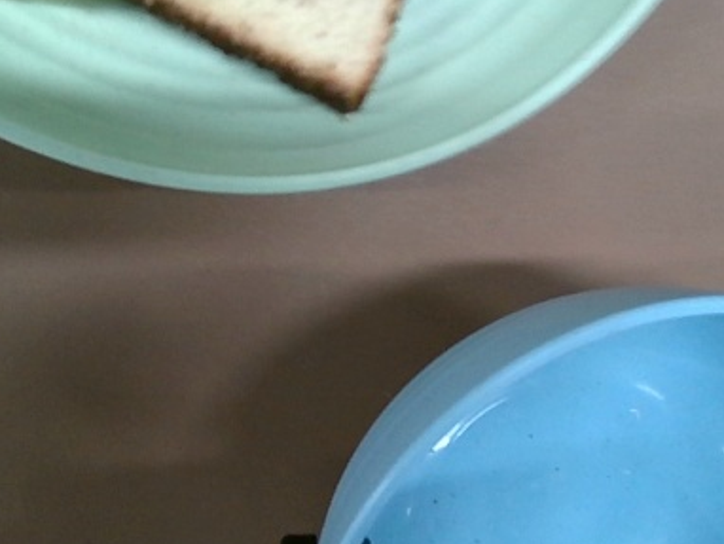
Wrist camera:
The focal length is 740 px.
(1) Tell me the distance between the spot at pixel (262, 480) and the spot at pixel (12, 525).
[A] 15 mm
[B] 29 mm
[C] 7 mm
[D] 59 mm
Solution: D
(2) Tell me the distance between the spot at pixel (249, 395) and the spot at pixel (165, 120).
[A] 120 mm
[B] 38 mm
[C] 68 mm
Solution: C
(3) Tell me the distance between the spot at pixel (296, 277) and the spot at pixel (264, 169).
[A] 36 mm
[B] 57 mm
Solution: A
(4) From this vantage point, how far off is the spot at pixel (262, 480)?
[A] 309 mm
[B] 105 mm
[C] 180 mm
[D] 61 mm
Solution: C
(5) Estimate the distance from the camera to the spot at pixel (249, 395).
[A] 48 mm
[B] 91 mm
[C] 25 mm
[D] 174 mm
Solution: D
